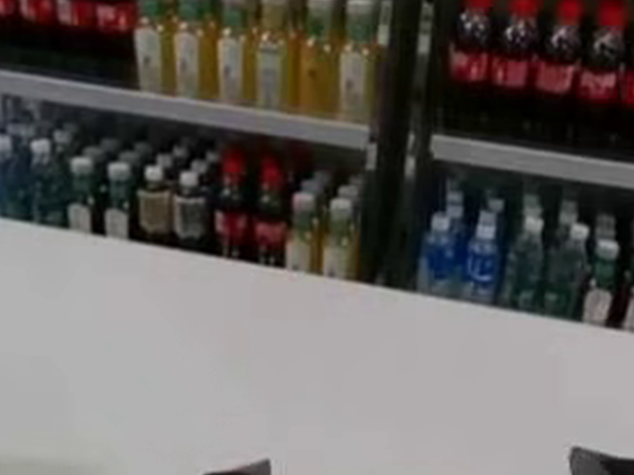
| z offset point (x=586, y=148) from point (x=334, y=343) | 0.72 meters |
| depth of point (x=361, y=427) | 0.47 meters |
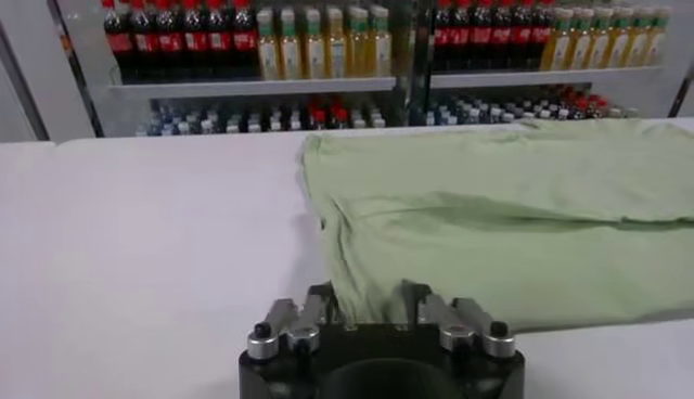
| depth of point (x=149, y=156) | 0.44 meters |
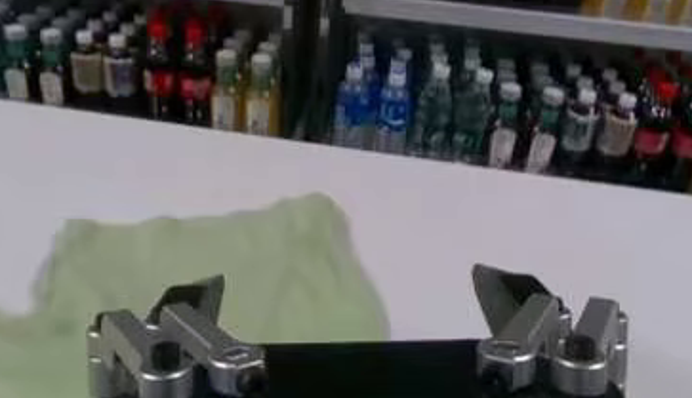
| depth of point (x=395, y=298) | 0.35 meters |
